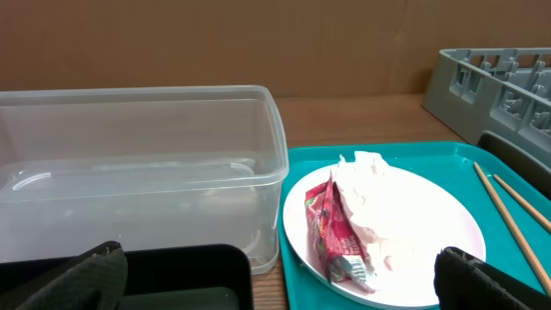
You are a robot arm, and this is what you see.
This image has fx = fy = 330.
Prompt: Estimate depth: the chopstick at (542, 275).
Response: ~27.8 centimeters

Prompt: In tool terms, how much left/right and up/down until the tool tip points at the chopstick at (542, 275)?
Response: Right by 22.6 centimeters, down by 15.1 centimeters

